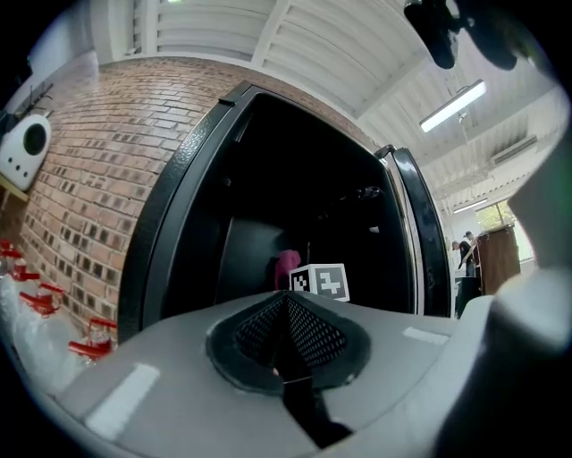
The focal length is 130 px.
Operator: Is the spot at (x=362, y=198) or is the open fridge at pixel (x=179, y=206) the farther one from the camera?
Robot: My answer is the spot at (x=362, y=198).
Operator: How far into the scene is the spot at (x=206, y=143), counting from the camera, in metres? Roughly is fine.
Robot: The depth is 0.10 metres.
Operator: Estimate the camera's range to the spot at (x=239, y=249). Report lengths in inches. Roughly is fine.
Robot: Maybe 15 inches.
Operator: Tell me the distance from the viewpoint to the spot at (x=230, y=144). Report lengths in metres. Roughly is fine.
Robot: It's 0.13 metres away.
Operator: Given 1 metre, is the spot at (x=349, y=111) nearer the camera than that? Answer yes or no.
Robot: no
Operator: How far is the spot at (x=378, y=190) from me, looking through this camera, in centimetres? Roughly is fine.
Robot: Maybe 26 centimetres.
